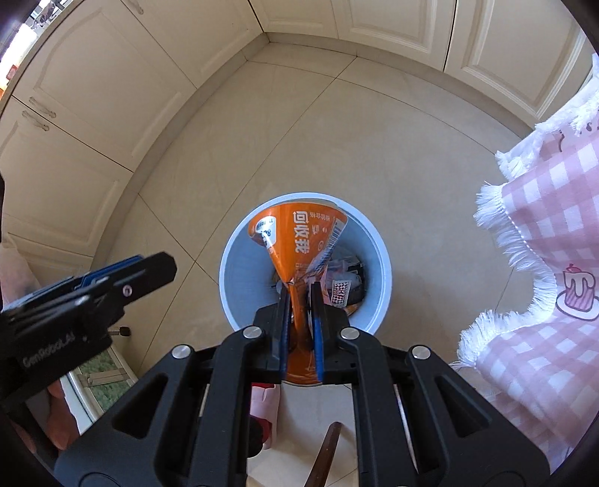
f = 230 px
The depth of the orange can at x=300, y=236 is 104mm.
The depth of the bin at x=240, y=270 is 367mm.
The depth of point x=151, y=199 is 779mm.
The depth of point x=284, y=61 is 794mm.
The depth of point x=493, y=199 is 121mm.
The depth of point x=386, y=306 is 270mm.
